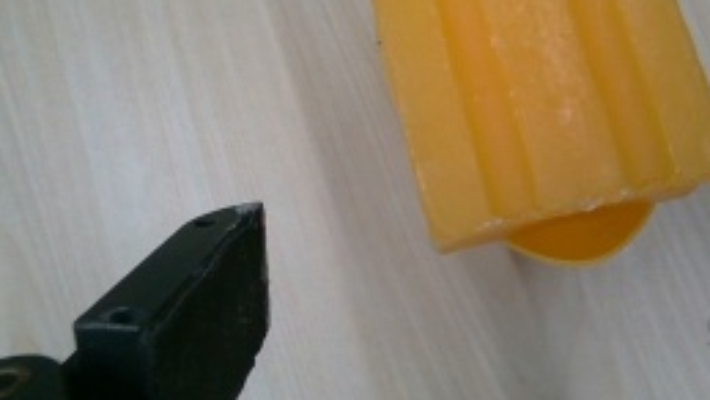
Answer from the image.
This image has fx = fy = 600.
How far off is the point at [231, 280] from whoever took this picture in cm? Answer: 8.6 centimeters
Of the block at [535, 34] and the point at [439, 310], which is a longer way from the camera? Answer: the point at [439, 310]
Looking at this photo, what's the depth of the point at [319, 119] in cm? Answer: 22.6 centimeters
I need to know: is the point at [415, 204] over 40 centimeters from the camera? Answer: no
